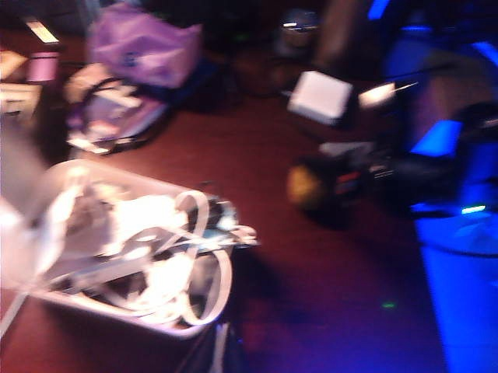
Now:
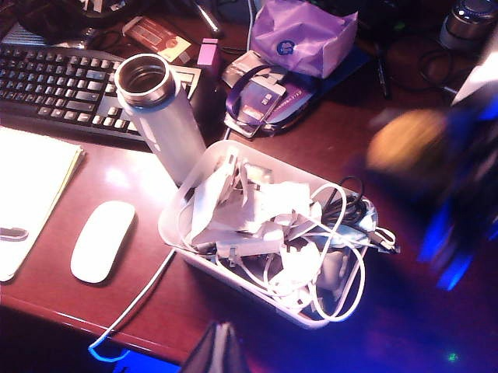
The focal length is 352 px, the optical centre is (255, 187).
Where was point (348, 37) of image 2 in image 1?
[196, 48]
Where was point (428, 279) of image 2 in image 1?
[291, 265]
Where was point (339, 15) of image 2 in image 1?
[183, 26]
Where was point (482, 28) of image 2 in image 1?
[308, 37]
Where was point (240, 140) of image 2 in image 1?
[90, 158]
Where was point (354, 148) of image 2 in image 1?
[213, 154]
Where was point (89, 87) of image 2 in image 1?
out of view
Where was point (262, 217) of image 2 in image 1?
[121, 236]
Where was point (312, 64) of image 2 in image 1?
[162, 75]
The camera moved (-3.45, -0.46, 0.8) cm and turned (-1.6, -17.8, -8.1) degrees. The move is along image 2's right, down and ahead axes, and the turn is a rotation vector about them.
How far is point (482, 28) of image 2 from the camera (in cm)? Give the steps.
Match in image 1: (308, 37)
Lens distortion: small
Corrected for the turn = (308, 37) rotated by (1.6, 17.8, 8.1) degrees = (456, 26)
Disparity in x = 456 - 482 = -26 px
Pixels from centre = 456 - 255 = 201 px
Depth = (focal length * move right - pixels from centre * move ahead) / disparity = (352 * (-3.45) - 201 * 0.8) / (-26) = (-1214.4 - 160.8) / (-26) = -1375.2 / (-26) = 52.9 cm
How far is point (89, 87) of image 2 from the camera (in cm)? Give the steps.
Match in image 1: out of view, so can't triangulate
Estimated depth: about 57.8 cm
